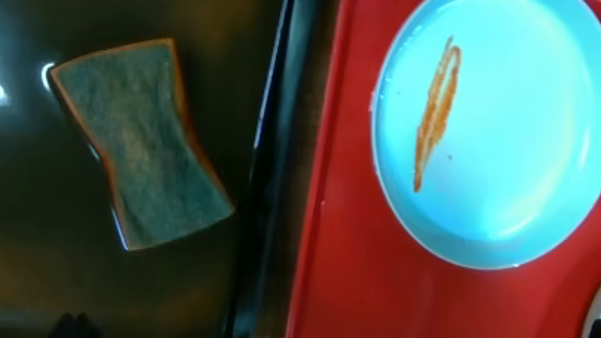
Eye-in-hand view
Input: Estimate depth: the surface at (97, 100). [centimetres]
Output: ~21.8 cm.
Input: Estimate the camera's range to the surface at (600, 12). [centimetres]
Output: ~30.4 cm.
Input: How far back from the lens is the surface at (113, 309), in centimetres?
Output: ~25.7 cm.
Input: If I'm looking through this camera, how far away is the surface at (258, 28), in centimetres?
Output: ~25.8 cm.
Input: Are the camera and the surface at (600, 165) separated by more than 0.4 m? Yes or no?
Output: No.
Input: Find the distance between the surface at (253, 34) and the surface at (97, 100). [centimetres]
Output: ~8.5 cm.
